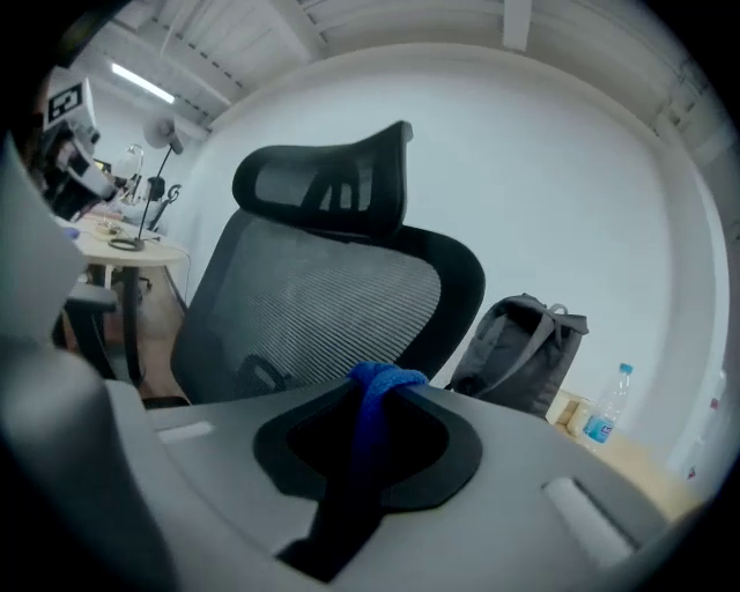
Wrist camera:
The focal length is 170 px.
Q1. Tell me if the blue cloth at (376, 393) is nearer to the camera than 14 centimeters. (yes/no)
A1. Yes

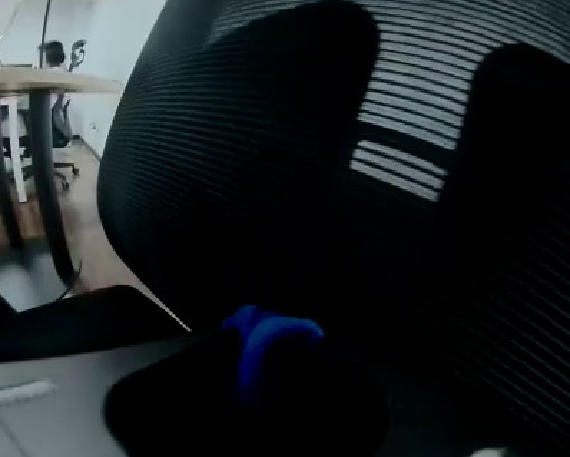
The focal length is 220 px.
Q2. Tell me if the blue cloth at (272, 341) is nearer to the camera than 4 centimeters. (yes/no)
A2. No

